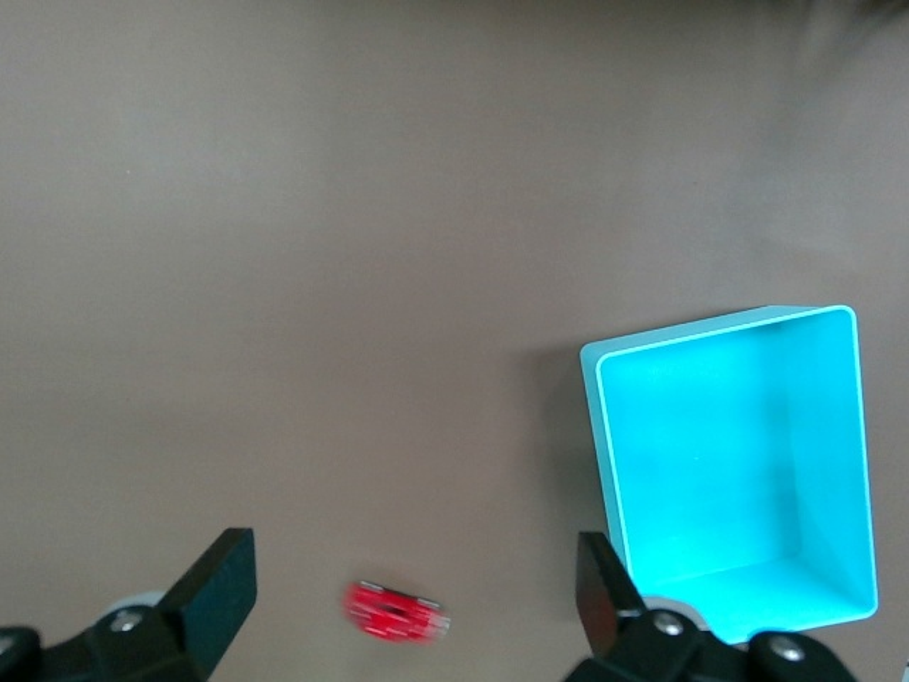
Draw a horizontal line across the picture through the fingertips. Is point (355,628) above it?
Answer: No
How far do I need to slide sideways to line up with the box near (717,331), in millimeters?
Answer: Right by 253 mm
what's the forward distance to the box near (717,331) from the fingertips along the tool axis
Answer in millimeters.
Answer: 343 mm
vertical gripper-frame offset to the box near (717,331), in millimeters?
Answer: Up by 31 mm
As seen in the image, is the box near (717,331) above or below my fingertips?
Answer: Above
